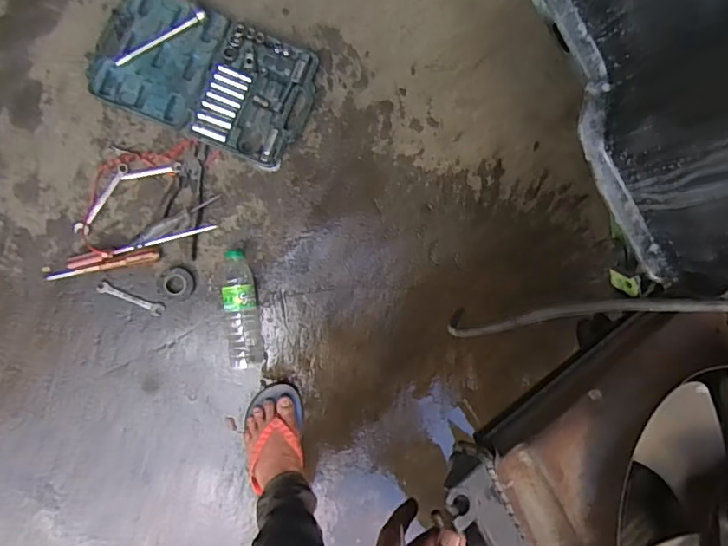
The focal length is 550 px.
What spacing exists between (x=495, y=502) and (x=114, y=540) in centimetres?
85.6

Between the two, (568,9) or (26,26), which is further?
(26,26)

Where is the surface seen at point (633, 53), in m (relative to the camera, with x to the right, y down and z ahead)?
(0.215, -0.175, 0.420)

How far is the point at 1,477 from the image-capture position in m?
0.988

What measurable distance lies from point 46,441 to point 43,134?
54.9 cm

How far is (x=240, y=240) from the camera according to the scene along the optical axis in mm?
1057

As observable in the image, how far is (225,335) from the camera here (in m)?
1.048

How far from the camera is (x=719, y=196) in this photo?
359mm

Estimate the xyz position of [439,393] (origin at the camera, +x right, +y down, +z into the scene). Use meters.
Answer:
(0.155, 0.241, 1.099)

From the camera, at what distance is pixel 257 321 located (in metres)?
1.043

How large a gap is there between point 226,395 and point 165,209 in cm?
36.8

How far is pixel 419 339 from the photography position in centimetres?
109.9

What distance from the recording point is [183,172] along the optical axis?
1048mm

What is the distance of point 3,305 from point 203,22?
624 mm

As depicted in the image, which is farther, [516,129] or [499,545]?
[516,129]

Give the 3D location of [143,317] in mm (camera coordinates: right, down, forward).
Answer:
(-406, 82, 1042)

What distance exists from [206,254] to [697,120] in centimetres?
88.0

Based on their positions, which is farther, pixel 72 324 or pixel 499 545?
pixel 72 324

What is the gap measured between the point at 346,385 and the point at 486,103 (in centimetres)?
63.4

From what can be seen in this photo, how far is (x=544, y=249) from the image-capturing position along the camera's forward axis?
1095mm

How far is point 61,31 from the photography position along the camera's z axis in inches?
40.66
